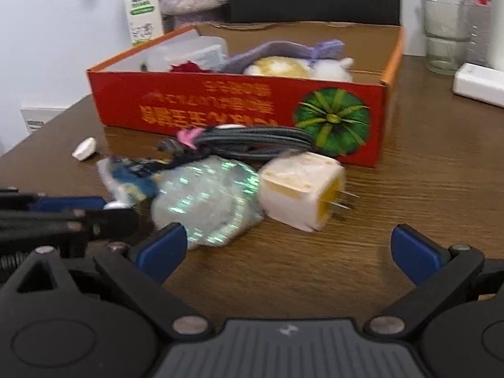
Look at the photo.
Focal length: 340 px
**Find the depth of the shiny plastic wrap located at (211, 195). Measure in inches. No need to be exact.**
That's 7 in.

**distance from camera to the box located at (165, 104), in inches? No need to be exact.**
It's 12 in away.

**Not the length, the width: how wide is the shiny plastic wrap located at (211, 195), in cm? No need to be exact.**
6 cm

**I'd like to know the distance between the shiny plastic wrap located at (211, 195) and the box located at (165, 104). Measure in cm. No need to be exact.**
They're about 16 cm apart.

